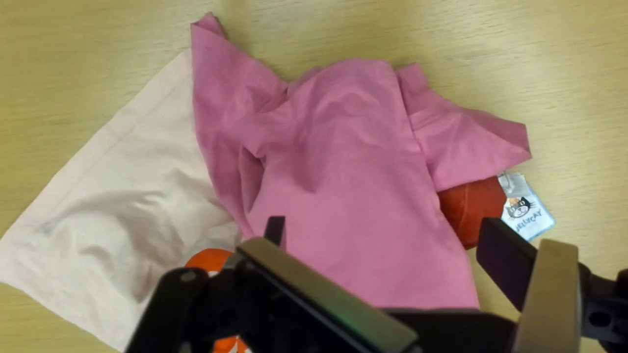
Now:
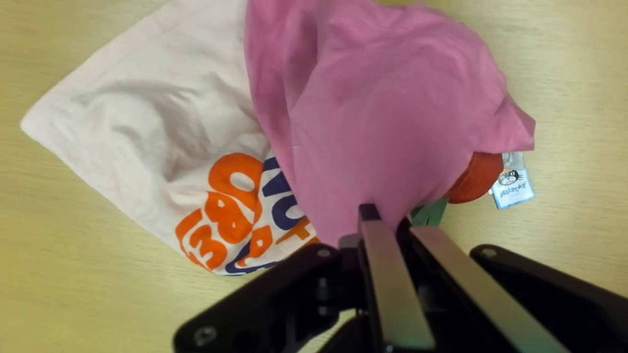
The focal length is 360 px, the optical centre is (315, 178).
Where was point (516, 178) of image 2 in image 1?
[528, 207]
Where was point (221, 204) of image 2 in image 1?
hidden
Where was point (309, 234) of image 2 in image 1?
hidden
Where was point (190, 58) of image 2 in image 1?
[150, 160]
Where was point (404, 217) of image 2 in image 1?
on the gripper
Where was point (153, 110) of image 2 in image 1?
[119, 222]
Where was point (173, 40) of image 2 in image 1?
[130, 146]
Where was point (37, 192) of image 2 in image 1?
[11, 339]
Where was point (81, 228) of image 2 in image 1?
out of view
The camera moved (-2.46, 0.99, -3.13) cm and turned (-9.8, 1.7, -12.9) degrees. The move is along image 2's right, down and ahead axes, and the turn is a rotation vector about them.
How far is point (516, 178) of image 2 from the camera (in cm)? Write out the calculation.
In image 1: (528, 207)
Lens distortion: small
With the camera's turn undone = (528, 207) rotated by (9.8, -1.7, 12.9) degrees = (507, 190)
Shift in y = 190 - 178 = 12 px
Pixels from centre = 190 - 178 = 12 px
Depth = (focal length · move down - pixels from centre · move ahead) / shift = (360 · 0.99 - 12 · (-3.13)) / 12 = (356.4 - (-37.56)) / 12 = 393.96 / 12 = 32.8 cm
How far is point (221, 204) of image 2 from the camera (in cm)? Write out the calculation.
In image 1: hidden, so can't triangulate
Depth ≈ 30.5 cm
